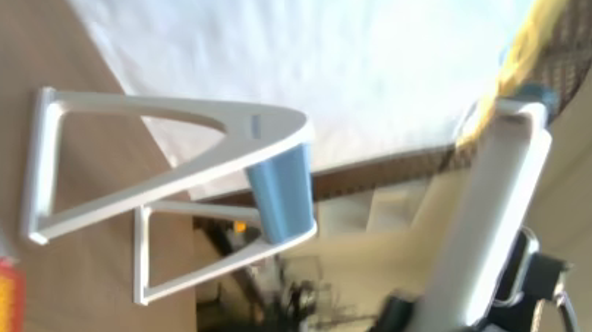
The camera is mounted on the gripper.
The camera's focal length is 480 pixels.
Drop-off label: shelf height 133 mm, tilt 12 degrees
### Range to the point at <471, 258>?
10.0 inches

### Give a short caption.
Tilted, blurry indoor workspace

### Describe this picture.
A blurry, tilted view shows an open white frame with a blue part near a brown surface and a white sheet-like area, with a cluttered room behind.

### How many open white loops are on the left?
There are two open white loops.

### distance from camera to the point at <189, 174>?
17.3 inches

### I'd like the distance from the camera to pixel <496, 43>.
33.4 inches

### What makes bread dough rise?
Yeast

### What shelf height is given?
The shelf height given is 133 mm.

